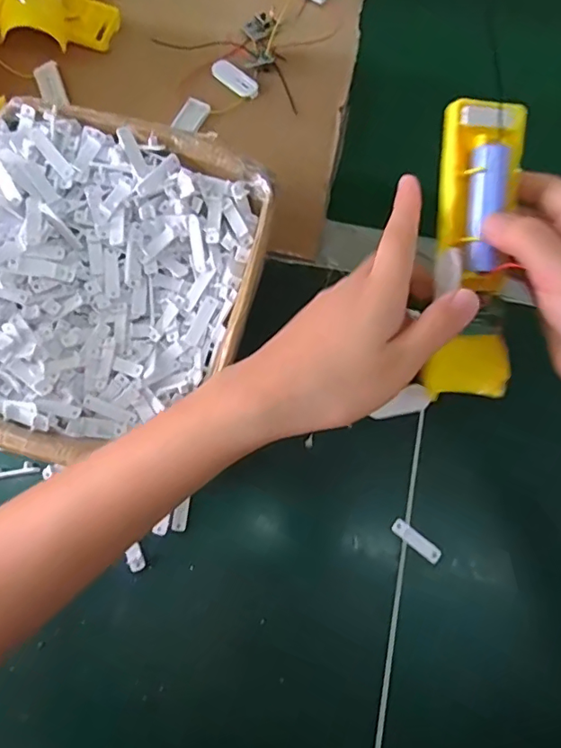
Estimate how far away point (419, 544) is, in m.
0.366
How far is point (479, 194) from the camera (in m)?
0.277
